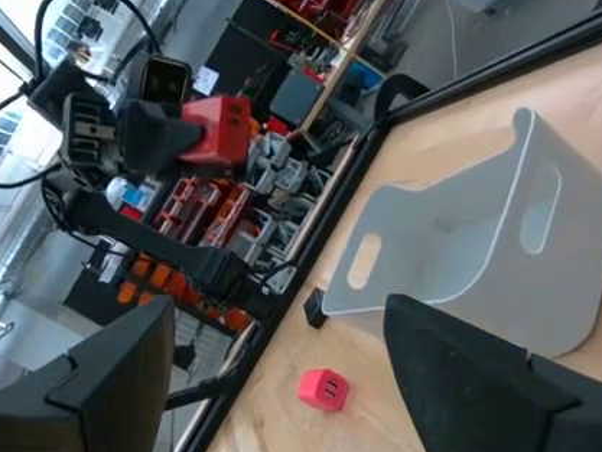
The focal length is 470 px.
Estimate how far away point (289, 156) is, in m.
2.484
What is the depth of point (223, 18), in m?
4.388
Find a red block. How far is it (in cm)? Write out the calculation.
Pixel: (325, 384)
Endpoints: (302, 381), (345, 396)
Size in the image = √((345 − 302)² + (396 − 381)²) = 46 px
Physical size ≈ 4.5 cm
Distance = focal length × physical size / size in the image = 470 × 4.5 / 46 = 46.0 cm
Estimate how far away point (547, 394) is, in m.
0.060
